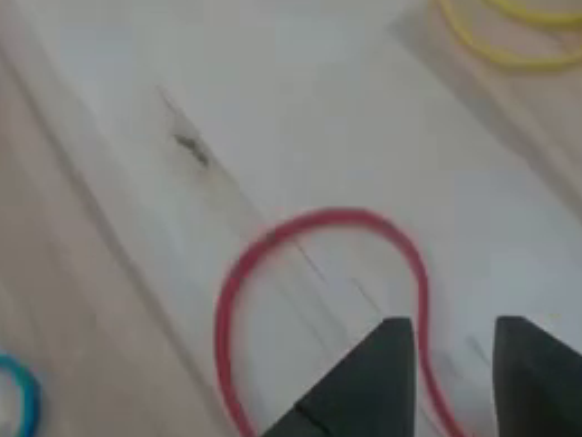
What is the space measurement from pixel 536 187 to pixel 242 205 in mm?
61

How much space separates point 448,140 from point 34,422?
0.324 ft

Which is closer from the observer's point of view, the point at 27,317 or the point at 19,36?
the point at 27,317

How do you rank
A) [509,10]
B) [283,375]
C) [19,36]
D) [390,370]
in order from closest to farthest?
[390,370]
[283,375]
[509,10]
[19,36]

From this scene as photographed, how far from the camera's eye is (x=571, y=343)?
12.9cm

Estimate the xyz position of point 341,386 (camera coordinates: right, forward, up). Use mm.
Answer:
(6, 80, -18)

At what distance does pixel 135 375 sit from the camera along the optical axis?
145 millimetres

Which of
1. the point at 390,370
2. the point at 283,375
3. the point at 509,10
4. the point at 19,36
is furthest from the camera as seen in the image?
the point at 19,36

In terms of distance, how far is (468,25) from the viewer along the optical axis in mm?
161

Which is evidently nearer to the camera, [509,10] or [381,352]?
[381,352]

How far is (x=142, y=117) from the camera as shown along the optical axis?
168 millimetres

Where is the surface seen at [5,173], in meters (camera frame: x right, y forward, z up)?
(-0.062, 0.170, 0.010)

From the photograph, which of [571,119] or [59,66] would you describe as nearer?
[571,119]

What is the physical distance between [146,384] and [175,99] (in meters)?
0.064

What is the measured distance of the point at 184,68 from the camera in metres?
0.171

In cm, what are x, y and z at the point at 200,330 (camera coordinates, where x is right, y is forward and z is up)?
(-1.7, 14.6, -2.2)

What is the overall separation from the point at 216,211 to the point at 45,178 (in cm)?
4.0

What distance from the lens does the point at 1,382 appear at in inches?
5.91

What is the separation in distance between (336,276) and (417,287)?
0.64 inches

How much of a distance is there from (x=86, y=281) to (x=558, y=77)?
4.26 inches

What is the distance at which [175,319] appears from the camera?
0.484 feet

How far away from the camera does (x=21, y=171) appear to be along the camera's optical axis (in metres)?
0.169

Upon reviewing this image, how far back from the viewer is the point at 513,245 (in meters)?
0.139
